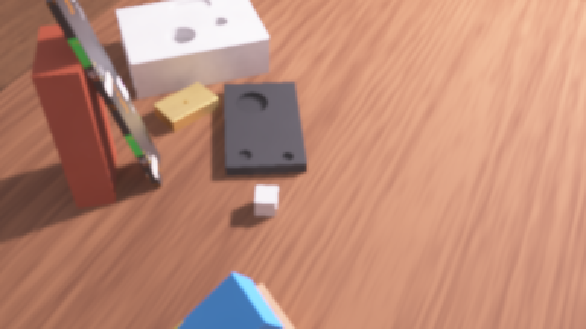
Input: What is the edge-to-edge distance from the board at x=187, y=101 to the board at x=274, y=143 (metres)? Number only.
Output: 0.007
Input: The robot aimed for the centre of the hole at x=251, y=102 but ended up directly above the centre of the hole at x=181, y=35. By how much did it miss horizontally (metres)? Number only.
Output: 0.112
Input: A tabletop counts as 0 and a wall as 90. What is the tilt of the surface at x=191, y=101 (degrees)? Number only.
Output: 1
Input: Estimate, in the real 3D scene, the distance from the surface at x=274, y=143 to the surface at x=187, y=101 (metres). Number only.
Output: 0.115
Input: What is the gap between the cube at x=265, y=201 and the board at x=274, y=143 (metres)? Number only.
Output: 0.033
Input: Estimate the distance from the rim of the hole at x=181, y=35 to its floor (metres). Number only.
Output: 0.015
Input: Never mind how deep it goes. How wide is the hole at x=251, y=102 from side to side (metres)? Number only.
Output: 0.036
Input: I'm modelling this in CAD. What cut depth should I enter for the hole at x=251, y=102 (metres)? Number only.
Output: 0.006
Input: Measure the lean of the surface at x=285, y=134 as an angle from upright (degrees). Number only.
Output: 90
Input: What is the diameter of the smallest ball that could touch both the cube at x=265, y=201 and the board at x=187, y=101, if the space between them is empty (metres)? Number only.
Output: 0.131
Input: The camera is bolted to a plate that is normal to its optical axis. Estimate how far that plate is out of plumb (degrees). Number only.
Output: 47
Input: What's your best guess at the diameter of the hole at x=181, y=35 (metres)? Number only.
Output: 0.035
